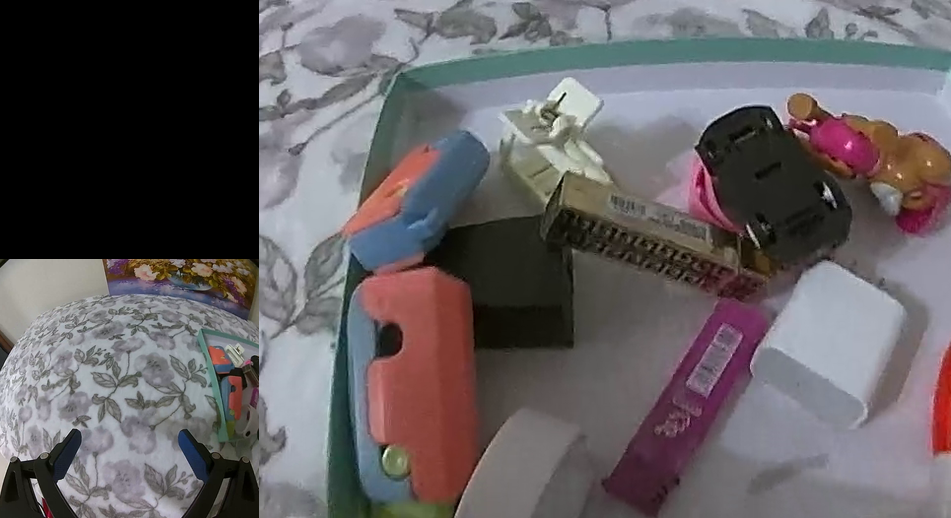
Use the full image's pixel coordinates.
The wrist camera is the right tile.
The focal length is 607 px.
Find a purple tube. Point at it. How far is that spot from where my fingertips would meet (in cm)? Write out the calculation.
Where the fingertips would meet: pixel (580, 514), depth ≈ 12.9 cm
Purple tube: pixel (688, 406), depth ≈ 19.2 cm
Ahead = object depth − fingertip depth = 19.2 − 12.9 = 6.3 cm
Right of the fingertips ≈ 3.5 cm
Down from the fingertips ≈ -1.7 cm
Straight-line distance = √(ahead² + right² + down²) = √(6.3² + 3.5² + (-1.7)²) = 7.4 cm
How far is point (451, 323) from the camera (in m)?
0.177
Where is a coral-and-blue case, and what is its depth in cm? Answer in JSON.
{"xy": [412, 392], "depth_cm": 17.4}
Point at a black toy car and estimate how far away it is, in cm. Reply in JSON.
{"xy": [771, 185], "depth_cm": 19.5}
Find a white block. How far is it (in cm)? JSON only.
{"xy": [831, 343], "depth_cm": 18.1}
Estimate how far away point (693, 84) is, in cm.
27.4
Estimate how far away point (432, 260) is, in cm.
20.8
